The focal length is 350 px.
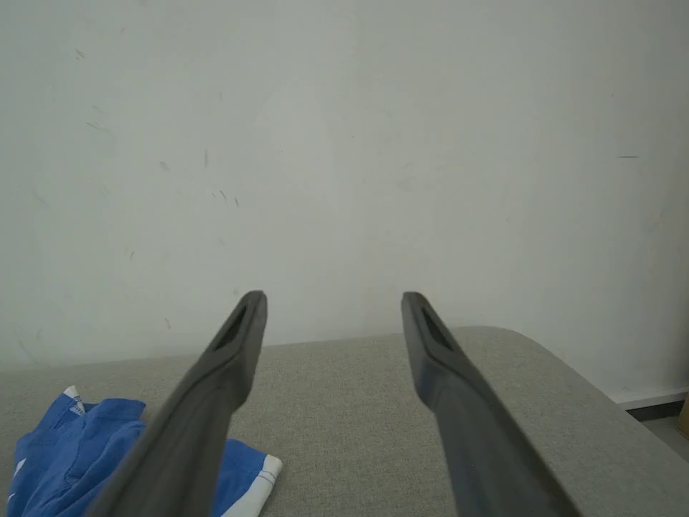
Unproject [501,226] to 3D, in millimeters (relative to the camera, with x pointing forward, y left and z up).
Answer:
(575, -253, 52)

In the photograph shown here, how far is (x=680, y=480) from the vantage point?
0.272 metres

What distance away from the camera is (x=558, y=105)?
0.525 metres

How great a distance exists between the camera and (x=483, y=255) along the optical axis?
588mm

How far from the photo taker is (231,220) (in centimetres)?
52.7

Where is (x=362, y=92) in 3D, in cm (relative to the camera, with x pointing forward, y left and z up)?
(49.4, -2.5, 23.3)

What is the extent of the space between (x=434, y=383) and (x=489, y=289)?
1.888 ft

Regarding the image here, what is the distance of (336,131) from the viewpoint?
1.657 ft

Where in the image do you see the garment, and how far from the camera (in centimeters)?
[72,459], 25.5 centimeters

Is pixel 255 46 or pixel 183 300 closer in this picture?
pixel 255 46

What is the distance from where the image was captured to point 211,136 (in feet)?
1.599

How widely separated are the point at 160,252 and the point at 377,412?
398mm

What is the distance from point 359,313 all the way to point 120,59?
502 mm

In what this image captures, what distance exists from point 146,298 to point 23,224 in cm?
20.3

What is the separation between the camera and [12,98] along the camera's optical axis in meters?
0.443

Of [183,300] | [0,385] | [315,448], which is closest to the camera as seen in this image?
[315,448]

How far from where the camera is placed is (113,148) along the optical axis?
47.7cm

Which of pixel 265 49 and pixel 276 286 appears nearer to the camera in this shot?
pixel 265 49
